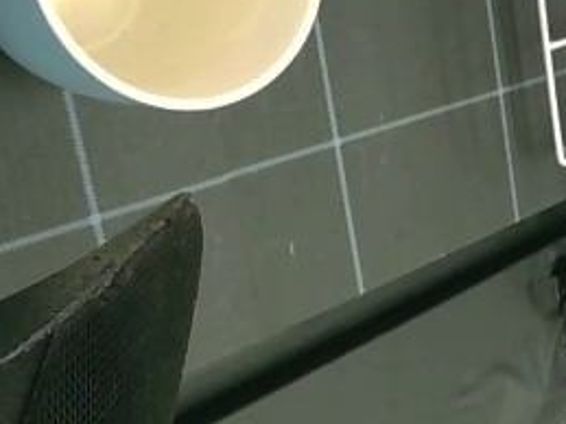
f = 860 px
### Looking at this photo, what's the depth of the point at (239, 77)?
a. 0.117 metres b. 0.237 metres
b

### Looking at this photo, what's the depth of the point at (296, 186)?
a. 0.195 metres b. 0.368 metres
b

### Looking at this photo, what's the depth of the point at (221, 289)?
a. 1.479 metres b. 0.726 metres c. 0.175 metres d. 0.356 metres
d

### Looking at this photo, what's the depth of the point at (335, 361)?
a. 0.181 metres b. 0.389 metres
b

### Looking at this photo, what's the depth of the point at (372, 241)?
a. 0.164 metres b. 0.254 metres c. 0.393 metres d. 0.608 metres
c

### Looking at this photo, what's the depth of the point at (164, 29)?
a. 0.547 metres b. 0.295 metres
b

